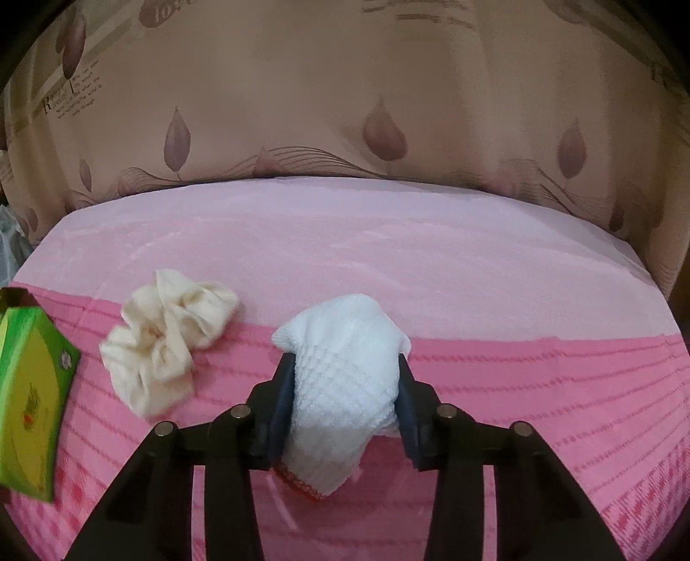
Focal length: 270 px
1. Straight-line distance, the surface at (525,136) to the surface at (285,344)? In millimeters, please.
It's about 332 mm.
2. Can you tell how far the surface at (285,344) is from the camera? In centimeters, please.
Looks like 11.7 cm.
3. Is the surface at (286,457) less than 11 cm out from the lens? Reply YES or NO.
YES
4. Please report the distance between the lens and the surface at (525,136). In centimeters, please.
Looks like 21.7 cm.
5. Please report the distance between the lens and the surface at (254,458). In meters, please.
The depth is 0.064 m.
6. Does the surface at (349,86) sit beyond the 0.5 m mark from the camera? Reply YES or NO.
NO
